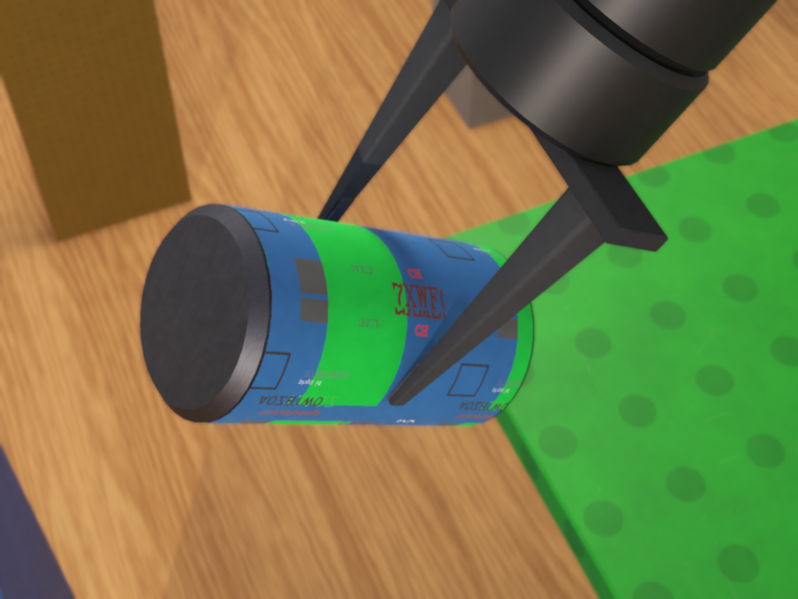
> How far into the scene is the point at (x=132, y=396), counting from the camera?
Its depth is about 1627 millimetres.
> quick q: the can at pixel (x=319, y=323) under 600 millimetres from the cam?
yes
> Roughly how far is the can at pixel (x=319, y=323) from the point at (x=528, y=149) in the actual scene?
My estimate is 1583 millimetres.
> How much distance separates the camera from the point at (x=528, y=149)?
1907 millimetres from the camera.
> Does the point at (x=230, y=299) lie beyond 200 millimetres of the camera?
yes
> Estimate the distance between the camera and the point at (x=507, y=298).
Maybe 350 millimetres.
